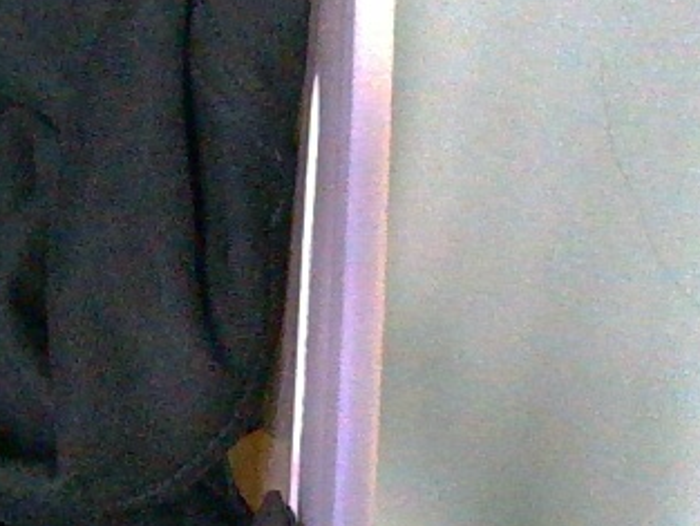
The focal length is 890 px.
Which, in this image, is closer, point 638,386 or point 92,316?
point 92,316

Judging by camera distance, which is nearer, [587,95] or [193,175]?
[193,175]

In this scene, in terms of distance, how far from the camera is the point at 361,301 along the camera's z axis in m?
0.08

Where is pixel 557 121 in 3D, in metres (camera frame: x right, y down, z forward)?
(0.078, -0.054, 0.362)

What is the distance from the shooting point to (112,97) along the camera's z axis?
0.15 meters

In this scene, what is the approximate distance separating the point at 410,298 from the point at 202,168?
201mm

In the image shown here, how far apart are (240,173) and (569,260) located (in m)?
0.23

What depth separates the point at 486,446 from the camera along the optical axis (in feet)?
1.12

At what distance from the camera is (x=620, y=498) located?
1.127ft

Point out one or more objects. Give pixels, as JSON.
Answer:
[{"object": "hamper", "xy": [336, 222]}]

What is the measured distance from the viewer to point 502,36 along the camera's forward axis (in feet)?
1.20

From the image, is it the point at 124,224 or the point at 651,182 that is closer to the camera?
the point at 124,224

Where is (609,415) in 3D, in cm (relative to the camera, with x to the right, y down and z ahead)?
(9.5, 5.7, 34.8)

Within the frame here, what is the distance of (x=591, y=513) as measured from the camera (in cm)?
34.2

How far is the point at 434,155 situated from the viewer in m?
0.36

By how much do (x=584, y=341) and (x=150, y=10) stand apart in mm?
242

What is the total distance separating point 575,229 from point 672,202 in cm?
3.8

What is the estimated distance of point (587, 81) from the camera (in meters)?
0.37
